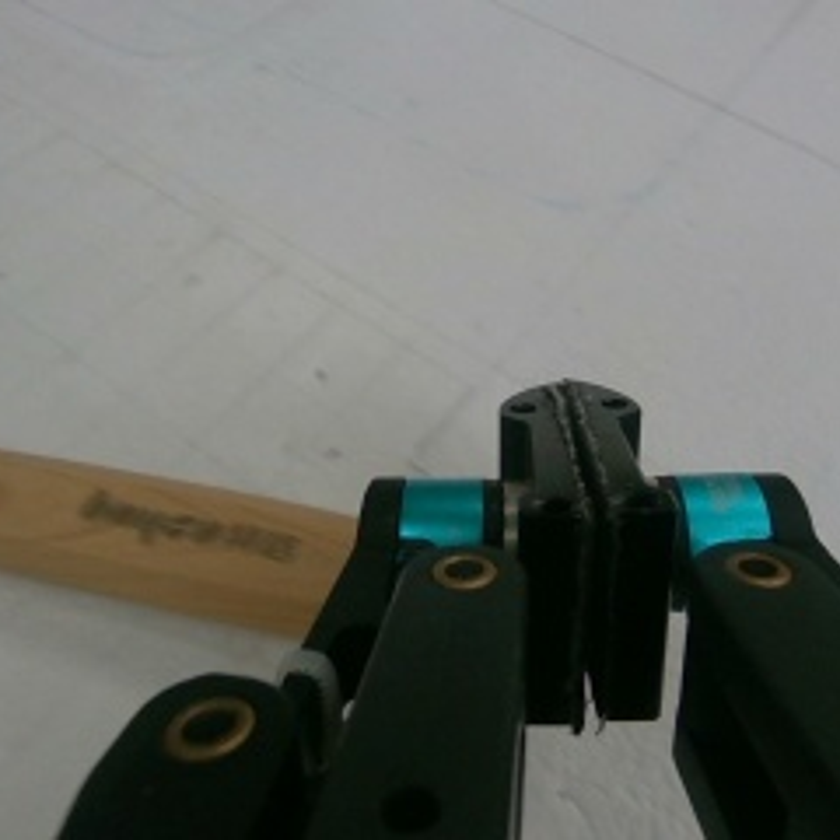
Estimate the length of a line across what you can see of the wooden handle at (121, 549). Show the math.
True span ≈ 2.1 cm
Edges: (112, 593), (138, 474)
Apparent span = √((138 − 112)² + (593 − 474)²) = 122 px
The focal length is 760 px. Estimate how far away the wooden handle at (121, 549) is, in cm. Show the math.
Distance = focal length × true span / apparent span = 760 × 2.1 / 122 = 13.1 cm
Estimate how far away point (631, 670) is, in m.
0.08
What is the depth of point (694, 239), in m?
0.19
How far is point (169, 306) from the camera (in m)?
0.17
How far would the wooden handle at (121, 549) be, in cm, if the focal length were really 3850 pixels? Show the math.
Distance = focal length × true span / apparent span = 3850 × 2.1 / 122 = 66.3 cm
